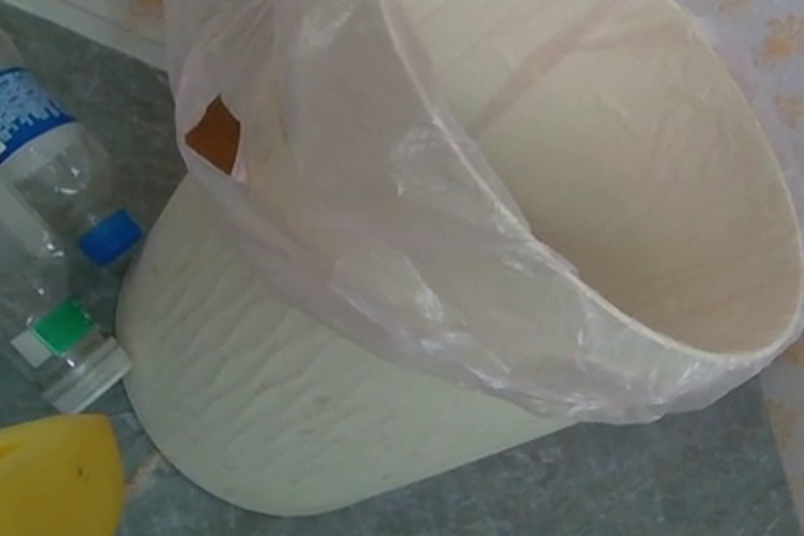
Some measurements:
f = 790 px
if the gripper stays where it is, does the blue label have to go left to line up with it? Yes or no?
No.
Someone wants to drag the blue label to the large round cream plastic bin at x=601, y=107. Do they drag it right or left in the picture?
Right.
Would moving the gripper ahead by 0.74 m leave its fingertips short of the blue label? Yes or no?
No.
